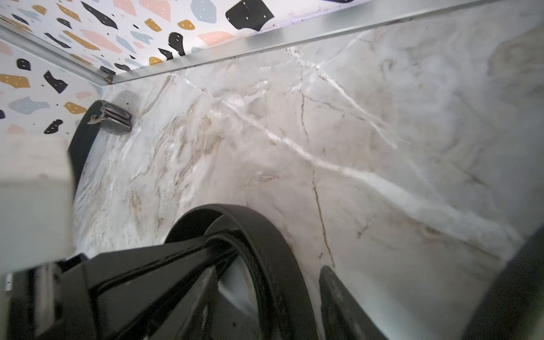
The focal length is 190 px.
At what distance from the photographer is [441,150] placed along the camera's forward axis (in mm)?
99

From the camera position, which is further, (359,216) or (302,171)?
(302,171)

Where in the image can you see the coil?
(265,236)

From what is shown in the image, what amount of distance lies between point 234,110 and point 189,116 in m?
0.078

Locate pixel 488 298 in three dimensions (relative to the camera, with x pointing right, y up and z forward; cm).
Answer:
(9.3, -5.1, 8.0)

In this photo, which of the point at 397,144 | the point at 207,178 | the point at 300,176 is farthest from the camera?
the point at 207,178

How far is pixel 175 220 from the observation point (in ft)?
0.683

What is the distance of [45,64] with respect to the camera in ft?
1.433

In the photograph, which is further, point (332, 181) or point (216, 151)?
point (216, 151)

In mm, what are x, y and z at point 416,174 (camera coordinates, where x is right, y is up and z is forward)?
(80, -3, 102)

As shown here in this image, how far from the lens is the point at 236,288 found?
0.147m

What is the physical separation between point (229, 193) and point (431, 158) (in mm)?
144

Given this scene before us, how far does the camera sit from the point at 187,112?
9.58 inches

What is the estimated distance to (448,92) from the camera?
10.3 centimetres

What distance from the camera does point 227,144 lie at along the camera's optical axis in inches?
7.44

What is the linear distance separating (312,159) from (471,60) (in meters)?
0.097

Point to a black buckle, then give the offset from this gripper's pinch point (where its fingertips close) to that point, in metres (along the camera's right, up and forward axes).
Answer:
(114,118), offset (-0.255, 0.128, 0.219)

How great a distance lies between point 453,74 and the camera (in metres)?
0.103

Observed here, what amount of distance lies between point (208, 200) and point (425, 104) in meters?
0.179
